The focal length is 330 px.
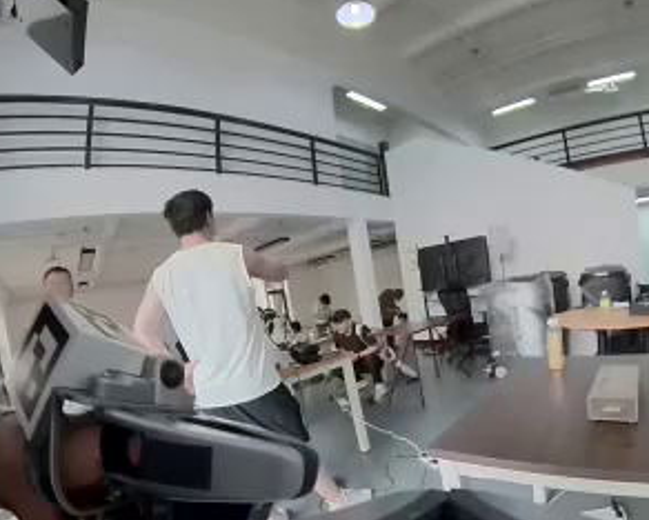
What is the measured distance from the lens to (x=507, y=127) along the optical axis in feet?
26.285

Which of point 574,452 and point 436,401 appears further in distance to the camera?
point 436,401

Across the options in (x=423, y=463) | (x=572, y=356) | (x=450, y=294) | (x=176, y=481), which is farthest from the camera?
(x=450, y=294)

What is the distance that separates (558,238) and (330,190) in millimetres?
3398

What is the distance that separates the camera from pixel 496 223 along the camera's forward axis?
4418 mm

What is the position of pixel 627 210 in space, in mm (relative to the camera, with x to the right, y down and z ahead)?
(3563, -820, 3034)

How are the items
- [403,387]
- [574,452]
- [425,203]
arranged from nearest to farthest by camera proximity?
1. [574,452]
2. [403,387]
3. [425,203]

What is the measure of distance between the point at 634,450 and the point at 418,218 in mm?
5378

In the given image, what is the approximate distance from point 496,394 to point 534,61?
8.365 meters

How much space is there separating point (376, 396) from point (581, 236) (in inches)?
128.20

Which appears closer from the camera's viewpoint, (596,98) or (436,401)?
(436,401)

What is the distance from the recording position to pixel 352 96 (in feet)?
24.261

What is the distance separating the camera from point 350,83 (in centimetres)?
617.7

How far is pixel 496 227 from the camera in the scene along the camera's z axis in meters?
4.200

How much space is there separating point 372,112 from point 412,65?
4.594ft

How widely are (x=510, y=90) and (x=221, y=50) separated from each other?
22.048 feet

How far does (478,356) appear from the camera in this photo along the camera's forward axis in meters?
3.993

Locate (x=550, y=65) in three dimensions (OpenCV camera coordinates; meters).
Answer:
(4.690, -4.812, 6.271)

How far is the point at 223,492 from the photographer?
0.125 m

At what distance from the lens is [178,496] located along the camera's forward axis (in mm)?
125

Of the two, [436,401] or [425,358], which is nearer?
[436,401]

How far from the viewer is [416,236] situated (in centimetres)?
557.8

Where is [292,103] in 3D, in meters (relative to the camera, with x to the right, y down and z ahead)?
(-0.587, -2.437, 5.416)
